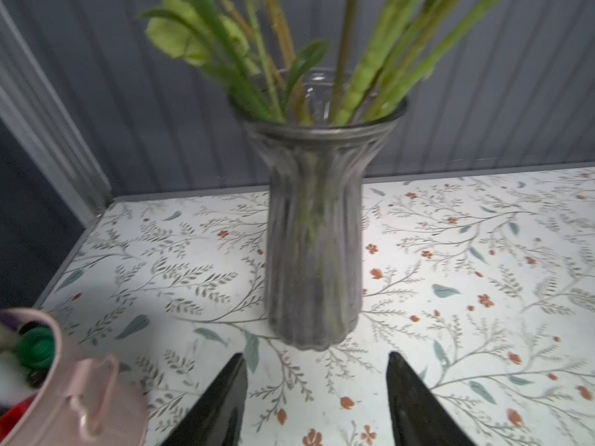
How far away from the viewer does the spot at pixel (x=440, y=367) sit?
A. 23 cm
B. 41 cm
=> A.
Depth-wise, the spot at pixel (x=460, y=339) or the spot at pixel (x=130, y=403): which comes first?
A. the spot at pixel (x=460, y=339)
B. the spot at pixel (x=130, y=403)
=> B.
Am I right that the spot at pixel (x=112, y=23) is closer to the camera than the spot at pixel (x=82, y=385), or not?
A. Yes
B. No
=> B.
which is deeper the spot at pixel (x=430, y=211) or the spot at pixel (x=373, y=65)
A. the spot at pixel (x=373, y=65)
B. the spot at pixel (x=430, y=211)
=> B.
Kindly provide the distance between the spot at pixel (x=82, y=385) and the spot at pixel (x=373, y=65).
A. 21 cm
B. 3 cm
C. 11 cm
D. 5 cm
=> A.
